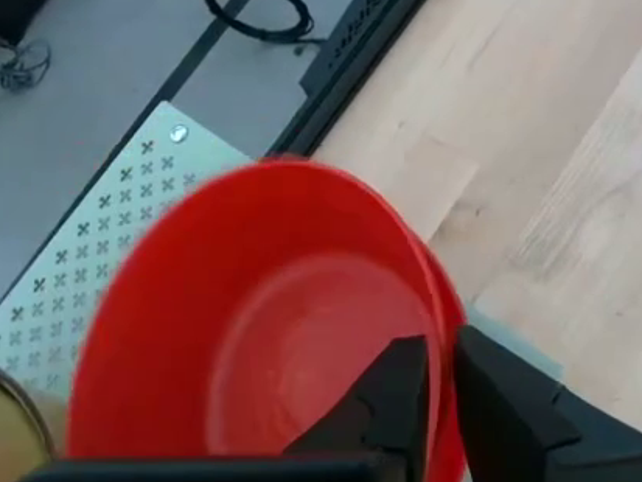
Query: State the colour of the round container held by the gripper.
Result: red
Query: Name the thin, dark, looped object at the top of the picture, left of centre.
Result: a black cable
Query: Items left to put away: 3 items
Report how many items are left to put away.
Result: There are 3 items left to put away.
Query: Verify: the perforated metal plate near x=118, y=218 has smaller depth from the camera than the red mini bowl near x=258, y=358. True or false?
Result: False
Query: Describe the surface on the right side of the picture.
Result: It is a light-coloured wooden surface with visible grain.
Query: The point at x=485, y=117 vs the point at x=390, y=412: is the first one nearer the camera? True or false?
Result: False
